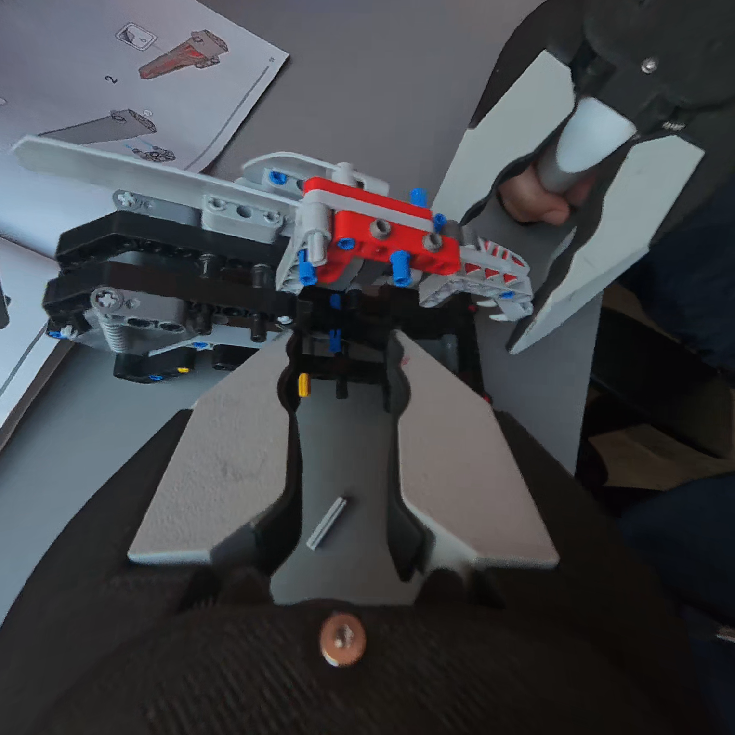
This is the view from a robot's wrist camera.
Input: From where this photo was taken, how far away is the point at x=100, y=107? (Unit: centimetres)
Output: Its depth is about 18.1 centimetres.
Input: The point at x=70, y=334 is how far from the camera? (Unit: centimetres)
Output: About 11.4 centimetres from the camera.
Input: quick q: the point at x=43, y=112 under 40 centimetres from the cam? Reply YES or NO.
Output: YES
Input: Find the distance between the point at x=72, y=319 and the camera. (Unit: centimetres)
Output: 10.9 centimetres or so.
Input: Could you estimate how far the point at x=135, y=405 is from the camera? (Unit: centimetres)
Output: About 14.9 centimetres from the camera.
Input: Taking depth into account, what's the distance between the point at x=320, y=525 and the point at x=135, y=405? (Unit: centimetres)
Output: roughly 8.9 centimetres
